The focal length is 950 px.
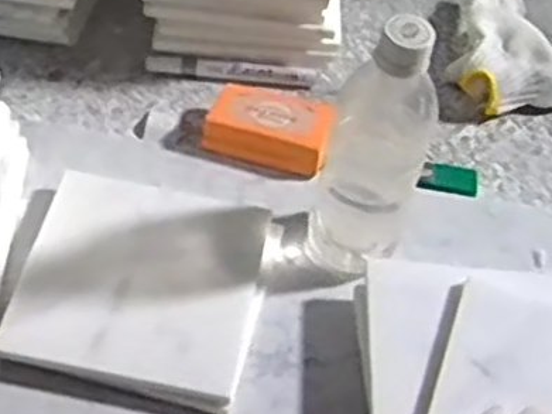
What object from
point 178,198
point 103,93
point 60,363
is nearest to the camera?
point 60,363

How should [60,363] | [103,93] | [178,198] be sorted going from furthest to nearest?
[103,93], [178,198], [60,363]

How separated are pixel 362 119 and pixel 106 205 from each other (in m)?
0.189

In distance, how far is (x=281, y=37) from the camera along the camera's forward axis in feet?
2.561

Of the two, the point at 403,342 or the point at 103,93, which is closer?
the point at 403,342

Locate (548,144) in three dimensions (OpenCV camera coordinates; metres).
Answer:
(0.222, -0.051, 0.778)

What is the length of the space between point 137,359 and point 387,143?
215 millimetres

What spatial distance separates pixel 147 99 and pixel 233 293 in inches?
8.56

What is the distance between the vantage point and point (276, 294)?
0.657 meters

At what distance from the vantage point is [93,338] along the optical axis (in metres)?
0.594

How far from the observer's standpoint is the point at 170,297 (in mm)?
630

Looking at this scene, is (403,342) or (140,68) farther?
(140,68)

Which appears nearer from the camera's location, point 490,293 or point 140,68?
point 490,293

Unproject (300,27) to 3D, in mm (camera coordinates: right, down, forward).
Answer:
(20, -146, 772)

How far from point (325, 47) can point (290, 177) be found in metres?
0.124

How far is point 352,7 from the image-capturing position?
2.852 ft

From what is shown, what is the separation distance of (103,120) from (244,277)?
20.1 cm

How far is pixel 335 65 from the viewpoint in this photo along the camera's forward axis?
0.808 metres

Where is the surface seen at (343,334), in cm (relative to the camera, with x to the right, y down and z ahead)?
(4.5, 8.4, 63.8)

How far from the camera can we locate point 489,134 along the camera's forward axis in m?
0.783

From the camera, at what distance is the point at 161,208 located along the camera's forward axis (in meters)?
0.674

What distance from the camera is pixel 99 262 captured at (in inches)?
25.18

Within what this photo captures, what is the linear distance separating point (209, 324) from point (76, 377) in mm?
89
